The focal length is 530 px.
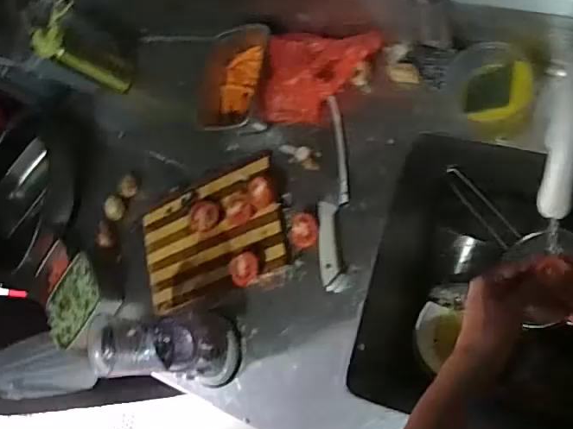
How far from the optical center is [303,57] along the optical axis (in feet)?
2.85

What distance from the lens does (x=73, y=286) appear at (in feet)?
3.39

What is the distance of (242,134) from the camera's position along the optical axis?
3.154ft

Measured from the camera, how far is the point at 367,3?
80.7cm

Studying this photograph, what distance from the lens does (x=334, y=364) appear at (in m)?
0.78

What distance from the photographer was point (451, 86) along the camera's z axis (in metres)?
0.74

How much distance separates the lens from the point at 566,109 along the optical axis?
408mm

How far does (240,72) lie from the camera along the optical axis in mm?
958
